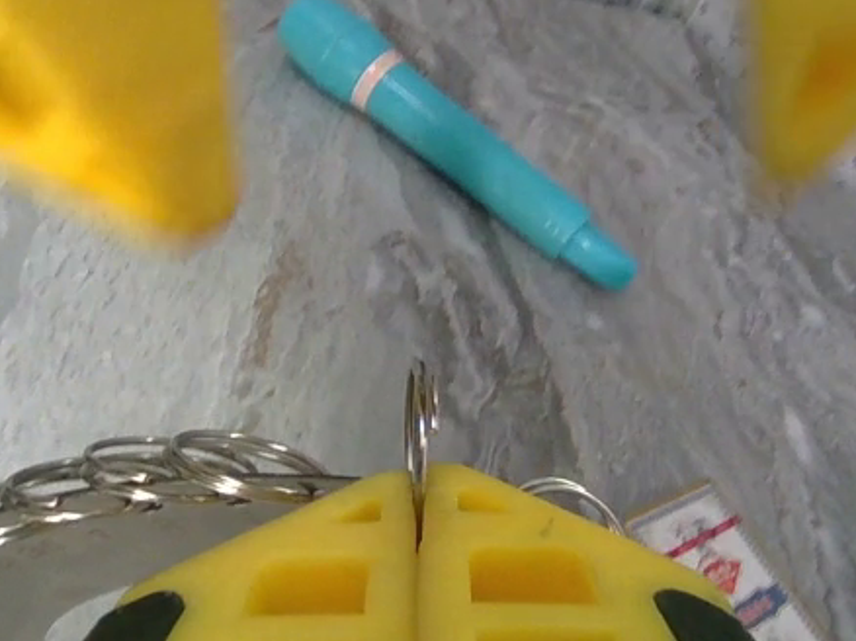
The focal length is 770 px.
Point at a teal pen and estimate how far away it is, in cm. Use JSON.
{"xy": [446, 141], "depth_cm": 40.1}
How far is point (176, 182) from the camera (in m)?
0.090
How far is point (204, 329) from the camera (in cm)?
29.3
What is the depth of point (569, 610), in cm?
6.1
